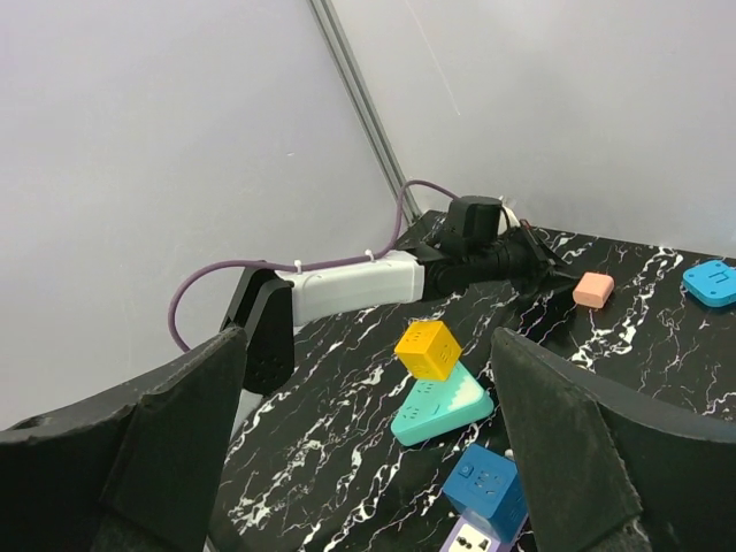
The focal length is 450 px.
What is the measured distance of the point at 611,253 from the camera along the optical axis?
0.716 m

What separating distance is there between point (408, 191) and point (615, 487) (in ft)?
3.284

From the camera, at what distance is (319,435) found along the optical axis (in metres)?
0.680

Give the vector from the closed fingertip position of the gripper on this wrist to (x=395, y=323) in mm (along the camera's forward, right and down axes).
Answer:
(653, 42, 57)

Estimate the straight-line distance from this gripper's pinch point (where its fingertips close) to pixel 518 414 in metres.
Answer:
0.052

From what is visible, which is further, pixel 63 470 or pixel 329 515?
pixel 329 515

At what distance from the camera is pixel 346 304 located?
51.7 centimetres

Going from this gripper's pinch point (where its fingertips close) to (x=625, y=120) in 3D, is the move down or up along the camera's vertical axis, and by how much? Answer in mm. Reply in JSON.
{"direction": "up", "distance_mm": 233}

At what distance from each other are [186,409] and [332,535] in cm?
53.3

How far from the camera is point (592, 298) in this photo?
64.3 cm

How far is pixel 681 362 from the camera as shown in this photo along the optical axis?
53.6 centimetres

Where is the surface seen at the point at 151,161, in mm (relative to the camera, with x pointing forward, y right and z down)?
(724, -358, -193)

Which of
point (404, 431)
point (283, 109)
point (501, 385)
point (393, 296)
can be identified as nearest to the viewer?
point (501, 385)

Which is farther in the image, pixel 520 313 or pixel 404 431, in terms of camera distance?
pixel 520 313

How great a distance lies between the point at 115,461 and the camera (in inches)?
2.88

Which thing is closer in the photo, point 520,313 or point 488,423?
point 488,423

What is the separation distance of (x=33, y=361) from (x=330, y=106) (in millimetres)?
678

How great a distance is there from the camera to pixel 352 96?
35.79 inches

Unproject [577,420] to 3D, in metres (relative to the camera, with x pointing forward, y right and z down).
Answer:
(0.088, 0.040, 0.027)

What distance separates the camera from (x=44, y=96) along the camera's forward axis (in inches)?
24.54

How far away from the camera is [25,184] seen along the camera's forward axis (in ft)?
2.082

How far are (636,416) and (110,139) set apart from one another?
0.790 metres

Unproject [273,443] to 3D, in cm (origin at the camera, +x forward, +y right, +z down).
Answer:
(70.5, -15.6, 25.5)

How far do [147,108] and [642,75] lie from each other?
70.1 cm

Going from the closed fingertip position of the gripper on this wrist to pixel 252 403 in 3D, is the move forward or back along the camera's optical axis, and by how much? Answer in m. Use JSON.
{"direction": "forward", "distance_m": 0.357}

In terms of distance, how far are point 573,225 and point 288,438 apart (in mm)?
596

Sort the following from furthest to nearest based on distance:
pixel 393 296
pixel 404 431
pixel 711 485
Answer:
pixel 404 431 > pixel 393 296 > pixel 711 485
